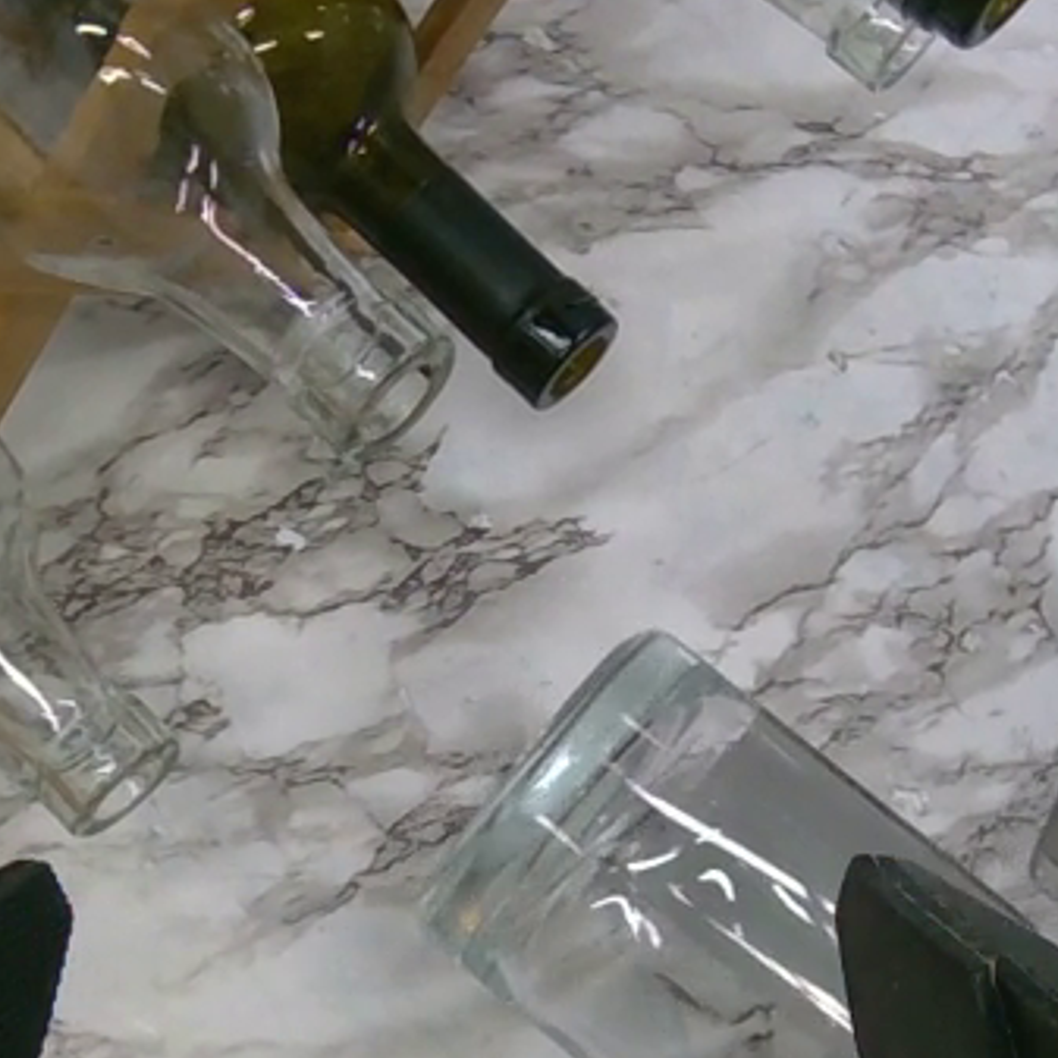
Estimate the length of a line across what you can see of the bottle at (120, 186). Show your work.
Physical size ≈ 5.7 cm
Endpoints: (67, 276), (219, 23)
Apparent size = √((219 − 67)² + (276 − 23)²) = 295 px
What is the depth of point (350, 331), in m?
0.246
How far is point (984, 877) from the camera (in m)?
0.388
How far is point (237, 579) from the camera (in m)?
0.381
